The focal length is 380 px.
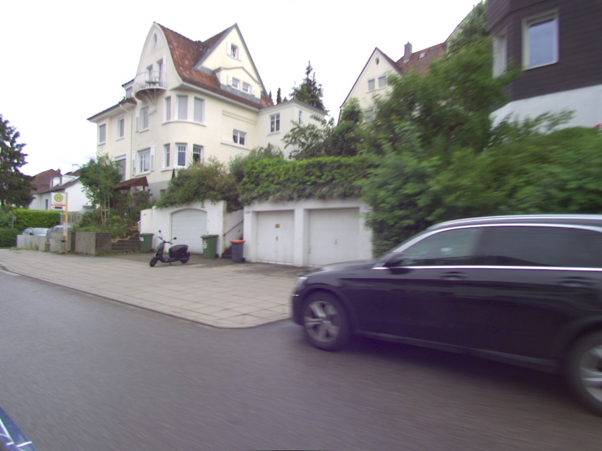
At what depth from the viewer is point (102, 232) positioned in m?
19.5

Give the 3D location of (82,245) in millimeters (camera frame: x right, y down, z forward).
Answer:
(-12036, 1097, 20338)

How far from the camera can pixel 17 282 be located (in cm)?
1051

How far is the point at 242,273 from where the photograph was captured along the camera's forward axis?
11.7 meters

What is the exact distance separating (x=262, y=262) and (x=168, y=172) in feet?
42.1

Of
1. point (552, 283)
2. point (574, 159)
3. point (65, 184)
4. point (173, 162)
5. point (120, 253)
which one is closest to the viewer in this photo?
point (552, 283)

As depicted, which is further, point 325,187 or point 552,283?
point 325,187

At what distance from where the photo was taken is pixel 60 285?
32.9ft

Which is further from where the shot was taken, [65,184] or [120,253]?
[65,184]

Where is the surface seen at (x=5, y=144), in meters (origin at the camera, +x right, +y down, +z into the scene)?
(-33.00, -8.82, 41.04)

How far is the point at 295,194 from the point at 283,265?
2612 mm

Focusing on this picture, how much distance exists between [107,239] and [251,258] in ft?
29.7

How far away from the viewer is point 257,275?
11.1 meters

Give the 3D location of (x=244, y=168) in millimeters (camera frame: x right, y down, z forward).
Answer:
(-2759, -2670, 18134)

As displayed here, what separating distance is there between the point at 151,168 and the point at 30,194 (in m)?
29.0

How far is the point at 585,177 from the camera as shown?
617 centimetres

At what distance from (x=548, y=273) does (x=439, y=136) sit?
737 cm

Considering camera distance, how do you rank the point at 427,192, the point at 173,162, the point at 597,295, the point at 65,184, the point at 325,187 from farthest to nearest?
the point at 65,184 → the point at 173,162 → the point at 325,187 → the point at 427,192 → the point at 597,295

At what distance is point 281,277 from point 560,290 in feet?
26.3

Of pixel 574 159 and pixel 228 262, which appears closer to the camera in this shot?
pixel 574 159

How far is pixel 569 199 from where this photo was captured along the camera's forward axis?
622 centimetres

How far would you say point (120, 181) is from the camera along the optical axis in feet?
81.2

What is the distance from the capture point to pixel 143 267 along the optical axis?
13.7 meters
